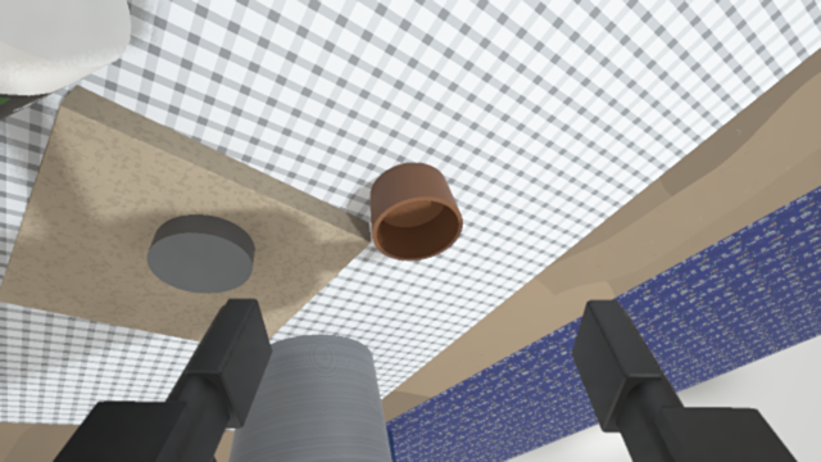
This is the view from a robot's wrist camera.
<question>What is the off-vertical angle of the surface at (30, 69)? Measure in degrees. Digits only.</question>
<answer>44</answer>
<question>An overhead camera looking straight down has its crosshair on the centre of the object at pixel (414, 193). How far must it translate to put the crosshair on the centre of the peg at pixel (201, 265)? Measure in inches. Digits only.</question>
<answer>3.7</answer>
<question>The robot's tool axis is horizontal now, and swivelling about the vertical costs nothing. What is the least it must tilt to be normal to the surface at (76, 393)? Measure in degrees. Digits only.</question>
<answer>90</answer>
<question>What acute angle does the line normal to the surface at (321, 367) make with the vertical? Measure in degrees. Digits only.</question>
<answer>86</answer>
